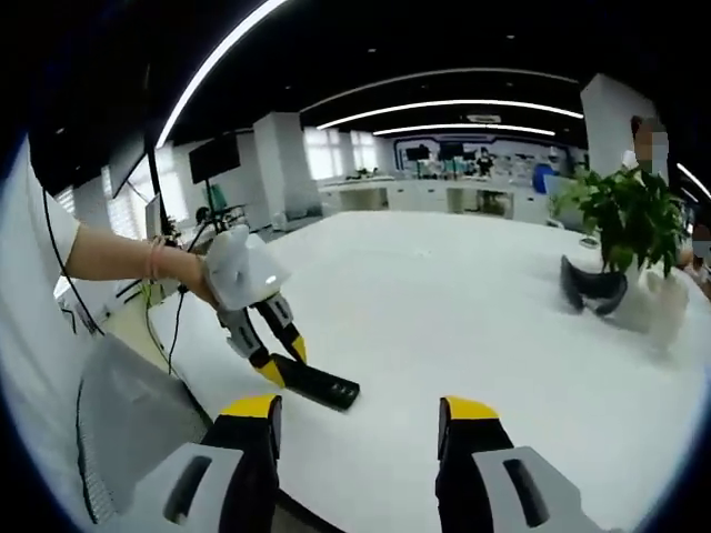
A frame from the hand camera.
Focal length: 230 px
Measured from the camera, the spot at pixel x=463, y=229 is 0.801 m away.
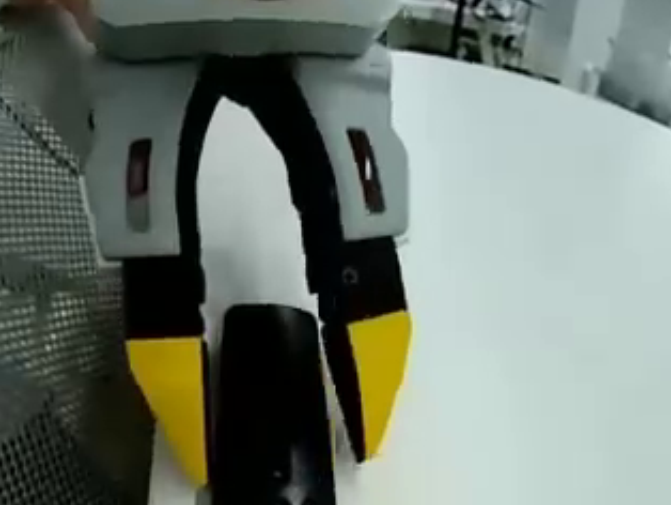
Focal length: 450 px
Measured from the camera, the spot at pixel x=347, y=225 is 0.132 m away.
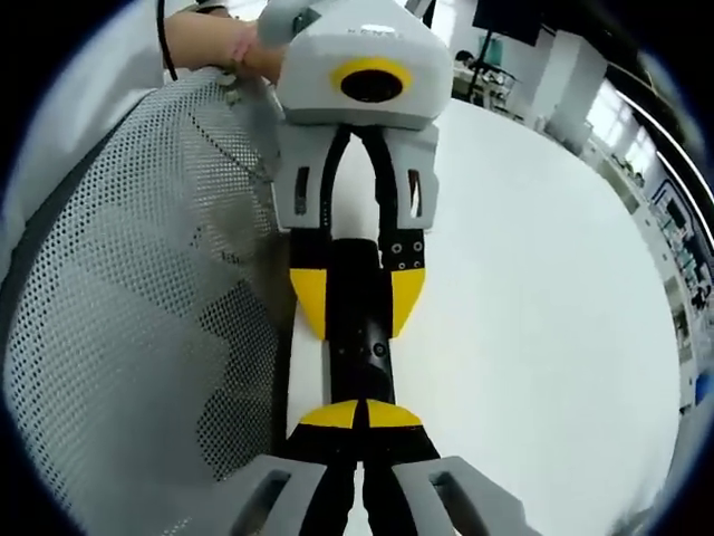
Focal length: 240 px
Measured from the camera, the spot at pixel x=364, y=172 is 0.247 m away.
